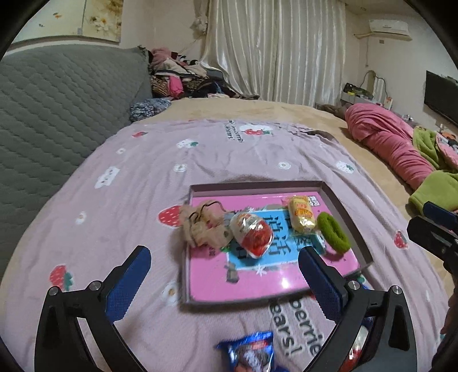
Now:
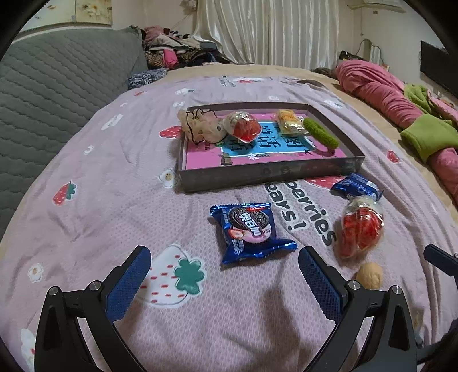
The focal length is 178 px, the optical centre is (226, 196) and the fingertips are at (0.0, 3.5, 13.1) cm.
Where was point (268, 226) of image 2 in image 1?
[268, 365]
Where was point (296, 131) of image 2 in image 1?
[309, 232]
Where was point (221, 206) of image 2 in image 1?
[227, 343]
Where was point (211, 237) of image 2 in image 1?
[217, 364]
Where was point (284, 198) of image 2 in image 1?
[287, 322]
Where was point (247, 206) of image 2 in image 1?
[251, 339]
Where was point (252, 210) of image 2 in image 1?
[256, 348]
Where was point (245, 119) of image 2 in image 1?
[256, 230]
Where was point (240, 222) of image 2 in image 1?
[245, 361]
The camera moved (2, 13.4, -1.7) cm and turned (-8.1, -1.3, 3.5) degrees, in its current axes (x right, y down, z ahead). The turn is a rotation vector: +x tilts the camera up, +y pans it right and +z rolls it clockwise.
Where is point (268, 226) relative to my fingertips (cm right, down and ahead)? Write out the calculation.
In image 1: (268, 365)
Lens distortion: too large to triangulate
Depth by eye ≈ 16.2 cm
Right of the camera ≈ 3.9 cm
Down from the camera ≈ 2.9 cm
Offset = (right, down, depth) − fingertips = (3.9, 2.9, 16.2) − (0.0, 3.5, 13.1) = (3.9, -0.6, 3.1) cm
Between the fingers? no
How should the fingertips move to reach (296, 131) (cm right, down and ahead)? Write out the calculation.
In image 1: (309, 232)
Lens distortion: too large to triangulate
Depth by eye ≈ 29.7 cm
Right of the camera ≈ 13.2 cm
Down from the camera ≈ -12.1 cm
Offset = (right, down, depth) − fingertips = (13.2, -12.1, 29.7) − (0.0, 3.5, 13.1) = (13.2, -15.6, 16.6) cm
Between the fingers? no
